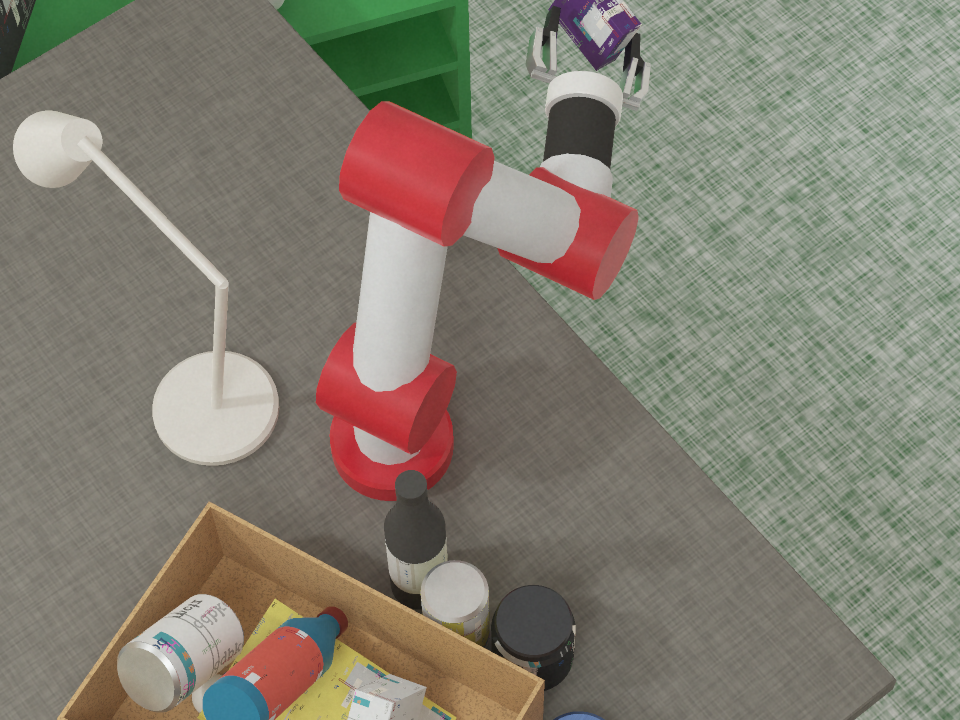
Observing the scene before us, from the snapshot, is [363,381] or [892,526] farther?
[892,526]

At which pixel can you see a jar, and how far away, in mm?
[535,632], 2092 mm

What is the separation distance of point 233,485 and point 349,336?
238 mm

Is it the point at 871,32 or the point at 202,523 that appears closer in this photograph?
the point at 202,523

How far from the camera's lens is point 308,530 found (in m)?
2.25

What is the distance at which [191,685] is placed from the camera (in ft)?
6.61

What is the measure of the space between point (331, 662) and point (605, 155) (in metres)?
0.58

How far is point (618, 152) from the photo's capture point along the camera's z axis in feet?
11.38

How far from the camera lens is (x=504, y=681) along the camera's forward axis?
2.09 meters

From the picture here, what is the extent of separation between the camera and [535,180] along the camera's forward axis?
2.08m

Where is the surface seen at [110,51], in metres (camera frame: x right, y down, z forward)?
(-0.439, -0.366, 2.560)

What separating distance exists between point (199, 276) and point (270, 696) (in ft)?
1.97

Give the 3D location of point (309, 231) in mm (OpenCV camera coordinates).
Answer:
(-192, -145, 2433)

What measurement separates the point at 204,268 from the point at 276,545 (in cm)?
29.6

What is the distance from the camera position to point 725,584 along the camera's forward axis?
2.22 meters

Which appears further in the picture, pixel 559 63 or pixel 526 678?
pixel 559 63

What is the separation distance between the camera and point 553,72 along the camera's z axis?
7.310 ft

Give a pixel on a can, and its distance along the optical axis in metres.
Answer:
[458, 600], 2.079 metres

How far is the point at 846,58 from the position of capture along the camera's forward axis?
3.56 metres
